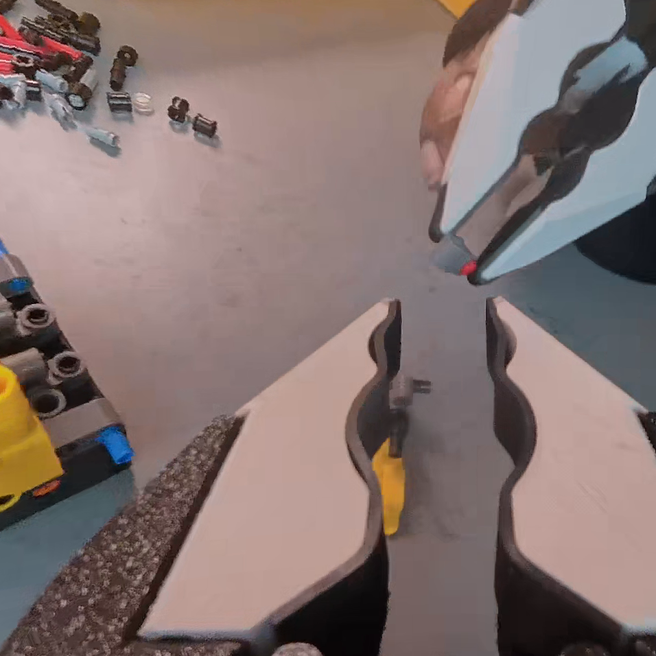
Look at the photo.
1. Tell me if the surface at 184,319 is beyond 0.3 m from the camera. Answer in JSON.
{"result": false}
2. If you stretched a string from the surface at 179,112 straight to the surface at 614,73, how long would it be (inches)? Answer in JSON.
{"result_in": 7.0}
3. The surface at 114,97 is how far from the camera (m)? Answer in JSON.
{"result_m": 0.254}
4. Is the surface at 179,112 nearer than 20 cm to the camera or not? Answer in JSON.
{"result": false}
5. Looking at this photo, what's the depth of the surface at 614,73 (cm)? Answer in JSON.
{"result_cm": 18.2}
